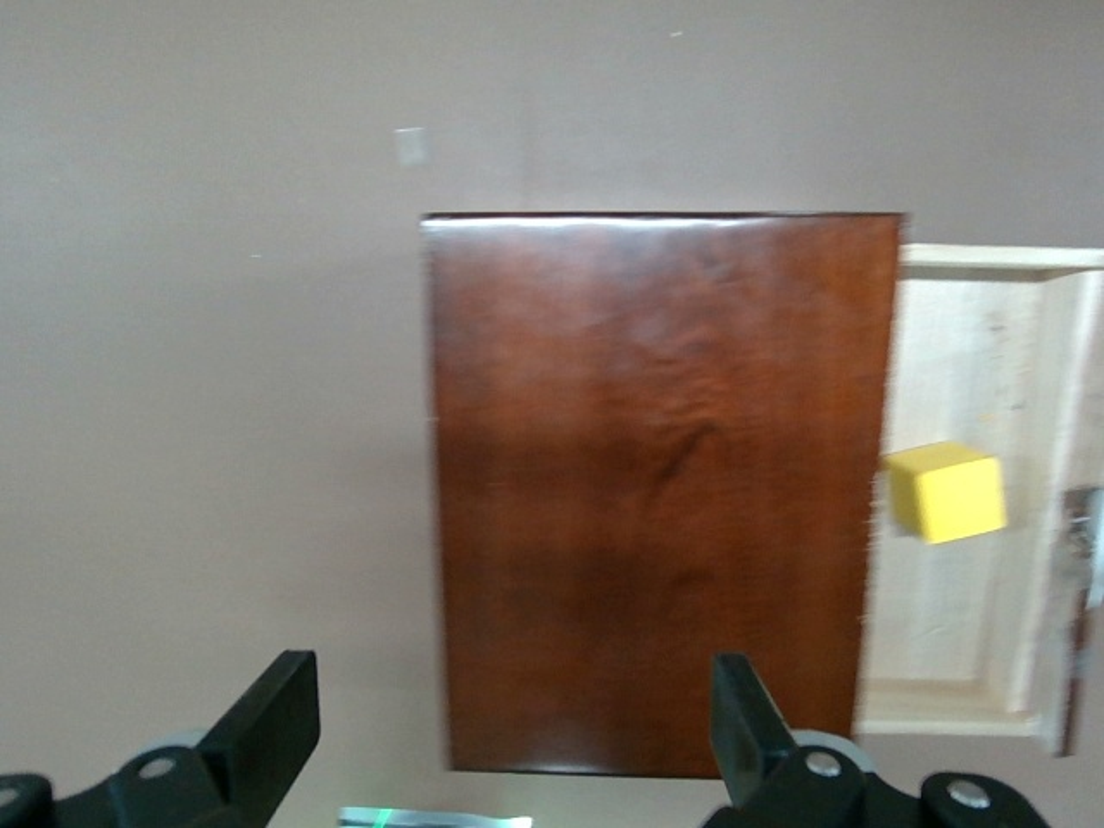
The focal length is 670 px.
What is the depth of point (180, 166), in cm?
56.5
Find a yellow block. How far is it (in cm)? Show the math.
Position in the image: (944, 483)
Edge pixels: (937, 444), (955, 539)
Apparent size = √((955 - 937)² + (539 - 444)²) = 97 px
True size ≈ 6.4 cm
Distance = focal length × true size / apparent size = 670 × 6.4 / 97 = 44.2 cm
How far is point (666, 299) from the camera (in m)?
0.362
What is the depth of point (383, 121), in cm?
55.0
